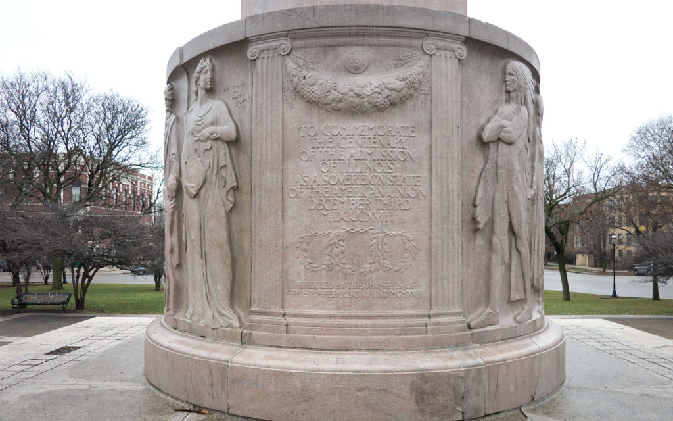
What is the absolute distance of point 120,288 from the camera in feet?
115

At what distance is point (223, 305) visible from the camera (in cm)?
620

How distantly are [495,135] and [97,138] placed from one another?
27576 millimetres

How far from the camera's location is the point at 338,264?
5.84 metres

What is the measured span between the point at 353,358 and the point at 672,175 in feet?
89.1

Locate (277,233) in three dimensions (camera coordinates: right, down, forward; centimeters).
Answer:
(-67, 27, 595)

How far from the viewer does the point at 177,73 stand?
7316 mm

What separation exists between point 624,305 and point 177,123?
23809 millimetres

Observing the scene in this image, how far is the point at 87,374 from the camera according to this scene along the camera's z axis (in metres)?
7.29

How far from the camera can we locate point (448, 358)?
5547 mm

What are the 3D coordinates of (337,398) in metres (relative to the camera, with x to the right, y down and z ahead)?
(0.01, 1.90, 5.25)

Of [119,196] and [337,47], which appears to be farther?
[119,196]

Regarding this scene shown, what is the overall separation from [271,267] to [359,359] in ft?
4.72

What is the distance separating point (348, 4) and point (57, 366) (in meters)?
6.69

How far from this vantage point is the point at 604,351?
29.9ft

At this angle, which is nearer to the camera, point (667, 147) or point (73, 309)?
point (73, 309)

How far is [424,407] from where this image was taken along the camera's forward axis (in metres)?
5.30

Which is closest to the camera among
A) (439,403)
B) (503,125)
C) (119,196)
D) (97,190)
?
(439,403)

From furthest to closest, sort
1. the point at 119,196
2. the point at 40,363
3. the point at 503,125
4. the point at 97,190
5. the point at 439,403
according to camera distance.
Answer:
the point at 119,196 → the point at 97,190 → the point at 40,363 → the point at 503,125 → the point at 439,403

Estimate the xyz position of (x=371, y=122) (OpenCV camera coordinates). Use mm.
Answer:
(400, -1007, 5930)

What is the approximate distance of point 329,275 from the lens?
19.2 feet

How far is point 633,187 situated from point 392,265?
95.5ft

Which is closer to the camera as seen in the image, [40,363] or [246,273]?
[246,273]
